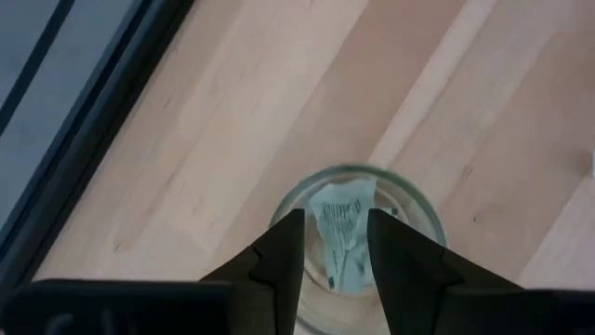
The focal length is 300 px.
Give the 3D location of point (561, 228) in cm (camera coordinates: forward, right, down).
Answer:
(14.2, 12.5, 2.7)

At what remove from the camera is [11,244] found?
0.17 meters

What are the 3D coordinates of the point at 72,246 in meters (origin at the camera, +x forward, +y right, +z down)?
(0.180, -0.138, 0.045)

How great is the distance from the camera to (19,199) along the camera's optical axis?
6.80 inches

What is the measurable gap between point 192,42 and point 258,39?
0.04 metres

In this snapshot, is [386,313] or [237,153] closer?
[386,313]

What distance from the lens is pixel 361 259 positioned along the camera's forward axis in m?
0.12

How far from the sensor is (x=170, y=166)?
6.84 inches

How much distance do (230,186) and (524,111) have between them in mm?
157

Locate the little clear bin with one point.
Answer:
(358, 244)

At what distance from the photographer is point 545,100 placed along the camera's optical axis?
14.7cm

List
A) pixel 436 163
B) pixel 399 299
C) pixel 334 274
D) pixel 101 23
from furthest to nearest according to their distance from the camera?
pixel 101 23 > pixel 436 163 > pixel 334 274 > pixel 399 299

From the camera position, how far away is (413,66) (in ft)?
0.52

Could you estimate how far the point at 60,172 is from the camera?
17.4 cm

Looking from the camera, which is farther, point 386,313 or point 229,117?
point 229,117

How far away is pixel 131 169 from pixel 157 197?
0.02 metres

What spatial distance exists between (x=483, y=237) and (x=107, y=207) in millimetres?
209

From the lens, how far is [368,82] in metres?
0.16
